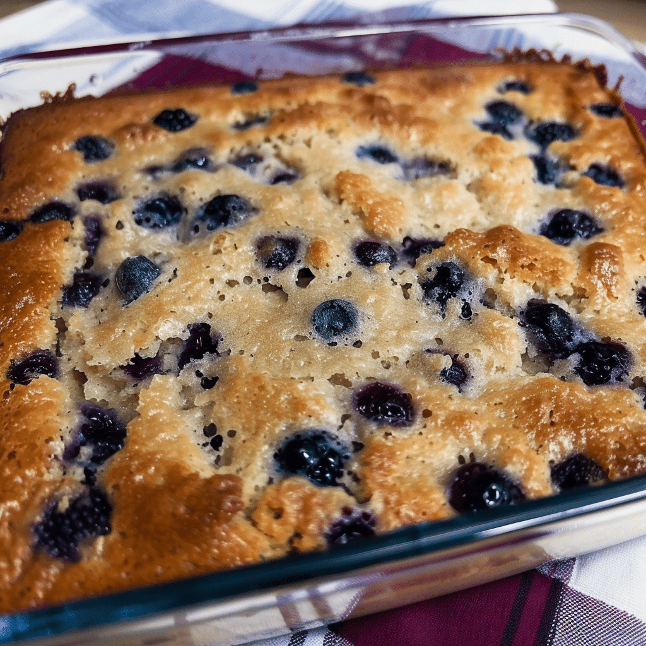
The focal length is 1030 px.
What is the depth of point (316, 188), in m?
0.272
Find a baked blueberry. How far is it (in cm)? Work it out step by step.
Pixel: (73, 525)
Edges: (40, 547), (107, 500)
Size in the image = √((107 − 40)² + (547 − 500)²) = 82 px
Physical size ≈ 1.7 cm
Depth = focal length × physical size / size in the image = 1030 × 1.7 / 82 = 21.4 cm
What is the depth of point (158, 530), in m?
0.211
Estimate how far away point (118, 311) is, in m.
0.244
